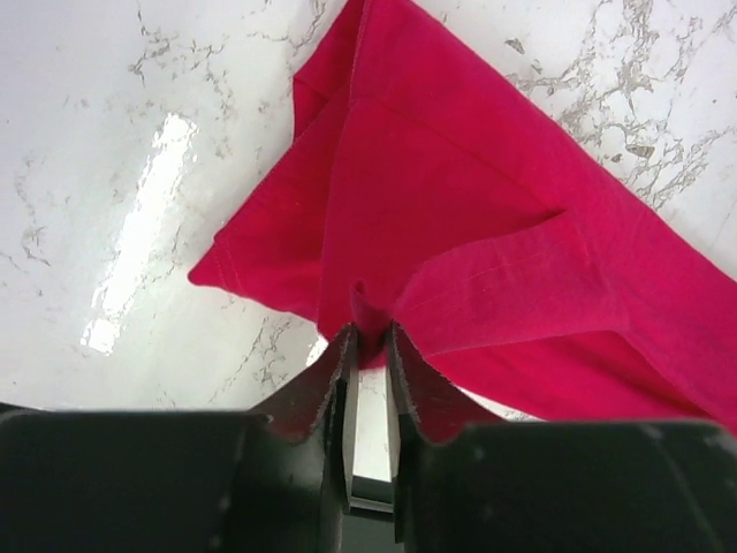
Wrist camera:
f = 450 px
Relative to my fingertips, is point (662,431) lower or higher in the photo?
Lower.
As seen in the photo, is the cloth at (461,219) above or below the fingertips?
Above.
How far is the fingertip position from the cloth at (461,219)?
0.152 meters.
